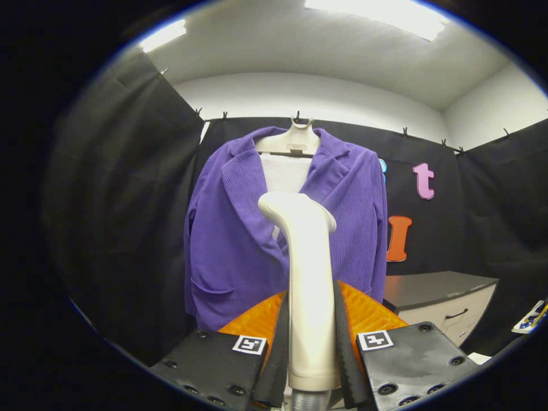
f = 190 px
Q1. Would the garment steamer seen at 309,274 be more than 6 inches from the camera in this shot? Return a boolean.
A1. False

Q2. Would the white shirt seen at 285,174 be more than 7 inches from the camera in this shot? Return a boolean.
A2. True

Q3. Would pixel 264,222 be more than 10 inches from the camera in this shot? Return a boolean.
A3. True

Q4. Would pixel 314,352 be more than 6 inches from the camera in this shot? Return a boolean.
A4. False

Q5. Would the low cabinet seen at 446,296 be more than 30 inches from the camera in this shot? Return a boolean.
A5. False

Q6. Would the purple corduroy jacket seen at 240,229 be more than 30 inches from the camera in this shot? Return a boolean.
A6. False

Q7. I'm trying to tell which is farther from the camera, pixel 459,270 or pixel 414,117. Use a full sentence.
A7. Of pixel 459,270 and pixel 414,117, the one with the larger depth is pixel 414,117.

